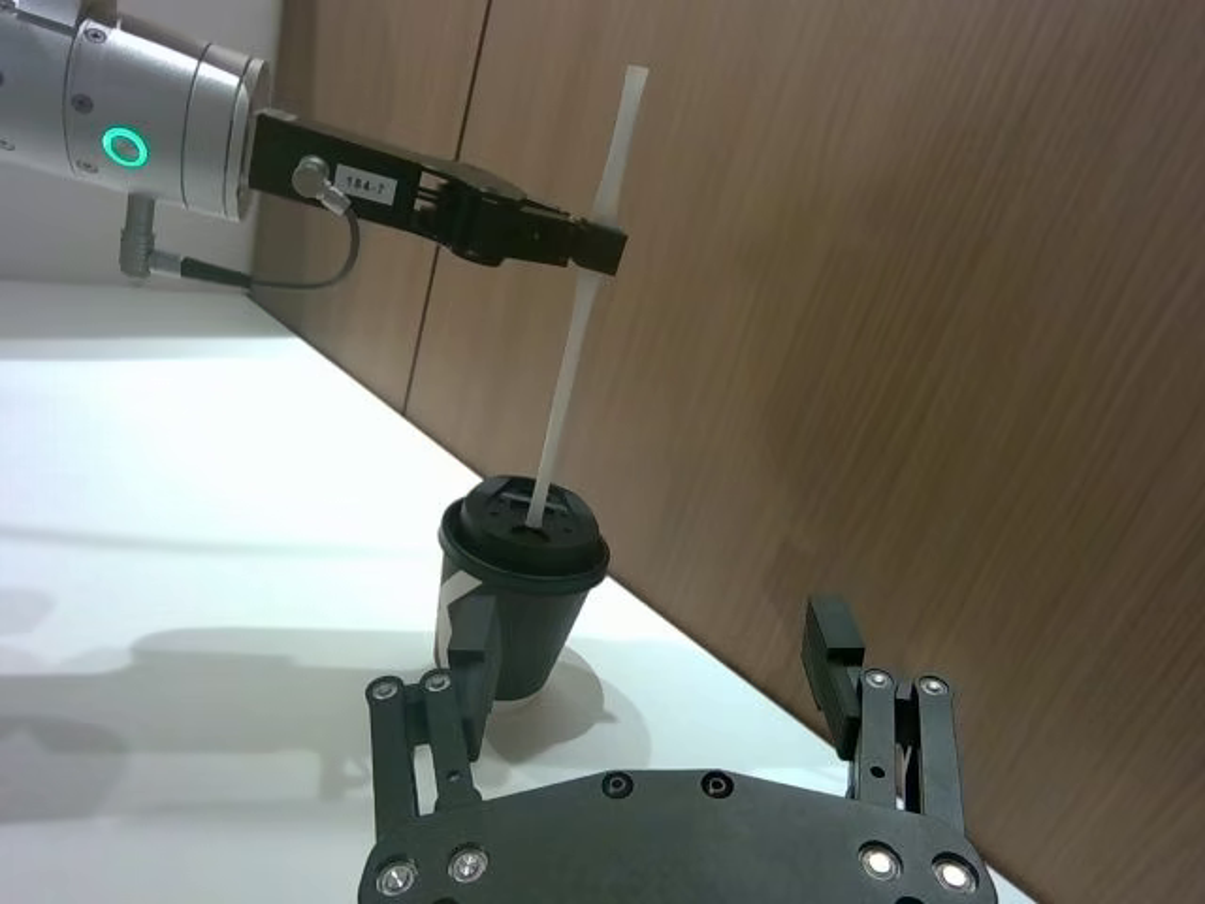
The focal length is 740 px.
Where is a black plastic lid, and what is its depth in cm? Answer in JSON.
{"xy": [562, 556], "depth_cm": 36.1}
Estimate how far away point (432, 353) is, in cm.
69.4
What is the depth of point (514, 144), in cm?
59.1
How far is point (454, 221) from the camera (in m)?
0.294
